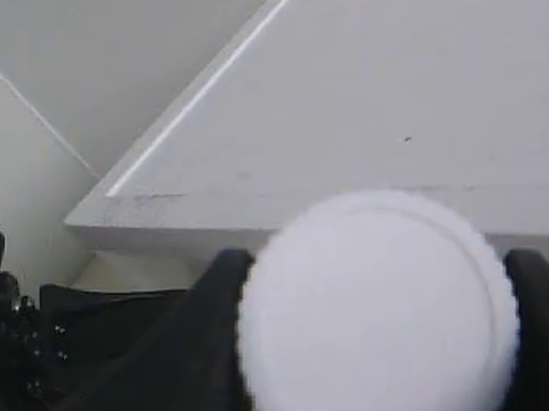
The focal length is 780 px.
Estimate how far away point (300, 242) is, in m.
0.102
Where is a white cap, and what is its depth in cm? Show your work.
Position in the image: (377, 338)
Edge pixels: (253, 397), (512, 286)
Size in pixels = √((512 − 253)² + (397 − 286)²) = 282 px
True size ≈ 3.4 cm
Distance = focal length × true size / size in pixels = 780 × 3.4 / 282 = 9.4 cm
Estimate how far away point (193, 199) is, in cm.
34.9
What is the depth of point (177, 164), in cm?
39.3
